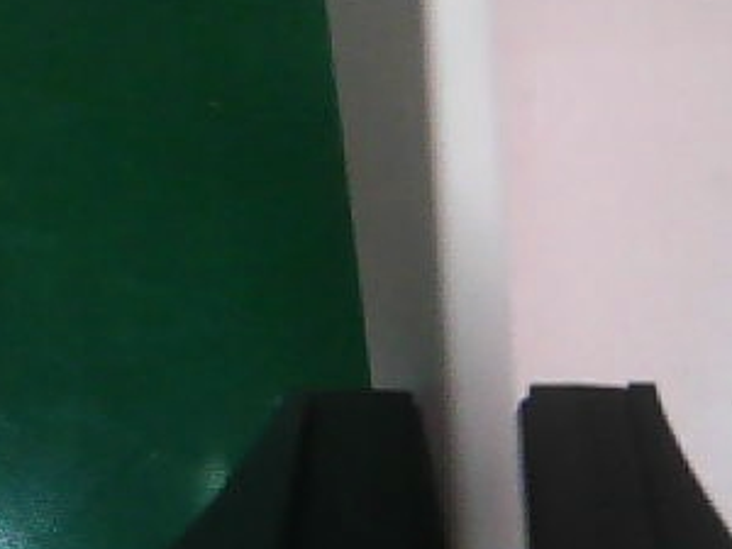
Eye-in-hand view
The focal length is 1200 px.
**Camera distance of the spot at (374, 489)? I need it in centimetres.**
9.7 centimetres.

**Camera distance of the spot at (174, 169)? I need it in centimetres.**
37.4 centimetres.

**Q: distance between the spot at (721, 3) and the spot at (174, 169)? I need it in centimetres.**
22.1 centimetres.

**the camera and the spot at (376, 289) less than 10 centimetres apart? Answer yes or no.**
No.

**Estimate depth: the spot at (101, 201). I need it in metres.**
0.368 metres.

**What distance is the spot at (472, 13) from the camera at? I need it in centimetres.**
9.9 centimetres.

